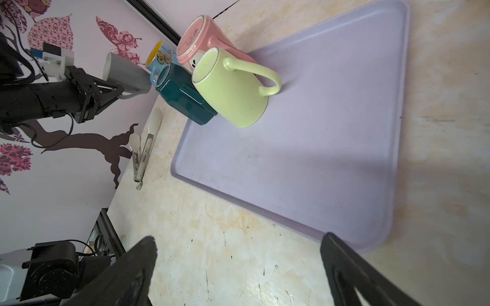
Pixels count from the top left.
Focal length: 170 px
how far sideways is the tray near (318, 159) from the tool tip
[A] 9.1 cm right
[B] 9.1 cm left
A
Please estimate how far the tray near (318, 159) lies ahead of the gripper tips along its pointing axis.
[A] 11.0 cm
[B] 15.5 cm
A
